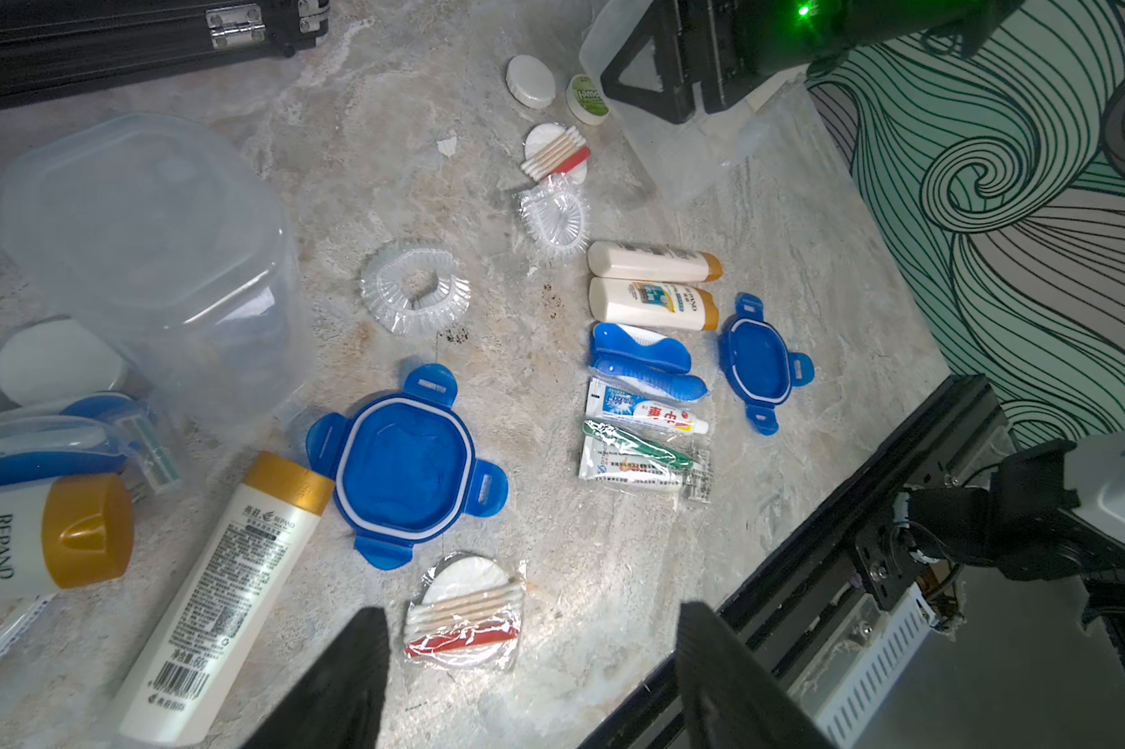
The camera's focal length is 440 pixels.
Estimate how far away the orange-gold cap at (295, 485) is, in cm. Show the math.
Physical span ~ 4.2 cm
Edges: (252, 466), (329, 500)
Span in the image = sqrt((329 - 252)**2 + (500 - 466)**2) = 84 px
Distance from the camera = focal length * physical span / span in the image = 440 * 4.2 / 84 = 22.0 cm
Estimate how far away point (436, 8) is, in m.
0.372
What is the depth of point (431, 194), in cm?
32.8
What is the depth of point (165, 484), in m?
0.198
